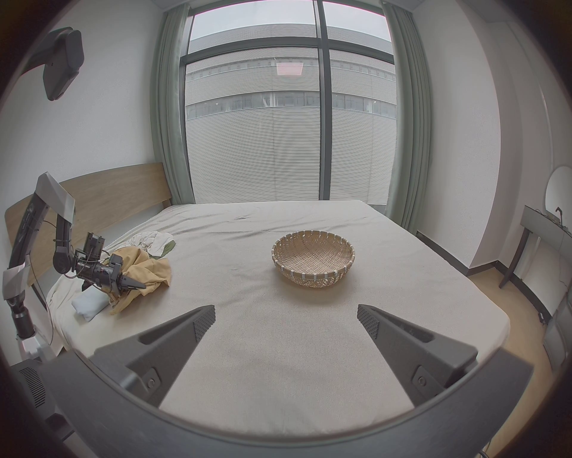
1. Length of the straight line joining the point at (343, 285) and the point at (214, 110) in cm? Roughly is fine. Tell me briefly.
It's about 178 cm.
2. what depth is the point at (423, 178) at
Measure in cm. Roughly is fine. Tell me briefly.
116 cm or so.
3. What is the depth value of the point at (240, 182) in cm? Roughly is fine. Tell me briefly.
Somewhere near 147 cm.
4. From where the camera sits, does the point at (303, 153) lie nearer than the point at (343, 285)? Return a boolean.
false
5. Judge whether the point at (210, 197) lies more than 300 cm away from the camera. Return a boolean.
false
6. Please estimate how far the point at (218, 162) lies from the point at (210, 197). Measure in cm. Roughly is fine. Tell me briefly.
roughly 38 cm
